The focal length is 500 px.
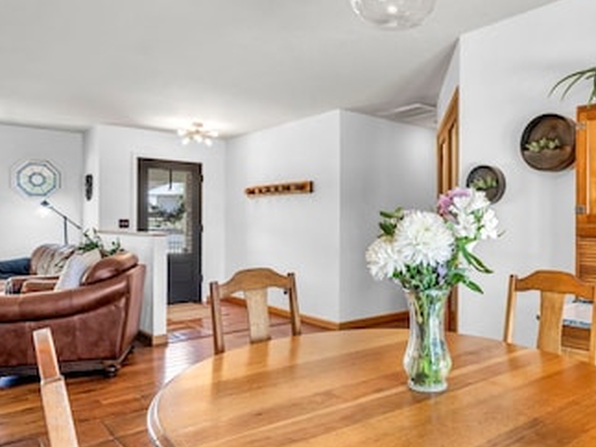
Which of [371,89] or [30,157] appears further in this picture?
[30,157]

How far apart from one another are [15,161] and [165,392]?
6761mm

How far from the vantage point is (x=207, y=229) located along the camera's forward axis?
756 cm

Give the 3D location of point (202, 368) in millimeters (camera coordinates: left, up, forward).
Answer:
(266, -429, 1530)

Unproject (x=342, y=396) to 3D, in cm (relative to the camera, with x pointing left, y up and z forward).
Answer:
(-12, -43, 122)

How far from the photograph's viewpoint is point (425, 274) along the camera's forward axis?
3.83 feet

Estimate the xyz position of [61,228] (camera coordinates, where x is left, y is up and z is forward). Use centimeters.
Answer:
(313, -7, 748)

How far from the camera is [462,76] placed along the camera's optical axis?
10.6 feet

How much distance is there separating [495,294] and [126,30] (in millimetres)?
2977

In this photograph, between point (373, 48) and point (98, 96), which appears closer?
point (373, 48)

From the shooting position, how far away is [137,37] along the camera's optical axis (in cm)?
367

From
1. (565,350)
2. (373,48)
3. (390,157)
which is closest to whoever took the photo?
(565,350)

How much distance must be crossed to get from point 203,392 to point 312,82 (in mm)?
3641

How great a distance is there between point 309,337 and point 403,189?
14.7ft

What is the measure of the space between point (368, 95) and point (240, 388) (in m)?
4.00

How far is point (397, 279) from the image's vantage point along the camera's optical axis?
1.19 metres

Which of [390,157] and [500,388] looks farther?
[390,157]

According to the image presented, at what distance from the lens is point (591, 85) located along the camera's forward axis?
245 centimetres

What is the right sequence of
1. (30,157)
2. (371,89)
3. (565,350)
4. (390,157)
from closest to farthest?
(565,350)
(371,89)
(390,157)
(30,157)

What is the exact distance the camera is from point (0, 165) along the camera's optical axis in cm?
709

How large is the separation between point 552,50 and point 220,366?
2.51 metres

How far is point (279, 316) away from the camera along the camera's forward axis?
20.5ft

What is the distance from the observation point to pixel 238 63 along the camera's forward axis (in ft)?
13.5
